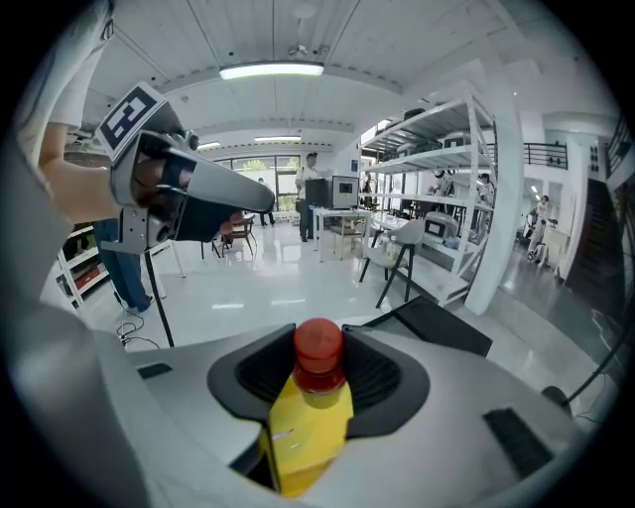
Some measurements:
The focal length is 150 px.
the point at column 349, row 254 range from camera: 2562 millimetres
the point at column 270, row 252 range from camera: 2720 millimetres
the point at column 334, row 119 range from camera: 2961 millimetres
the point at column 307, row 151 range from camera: 4594 millimetres
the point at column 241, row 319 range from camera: 1239 millimetres
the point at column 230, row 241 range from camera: 2953 millimetres
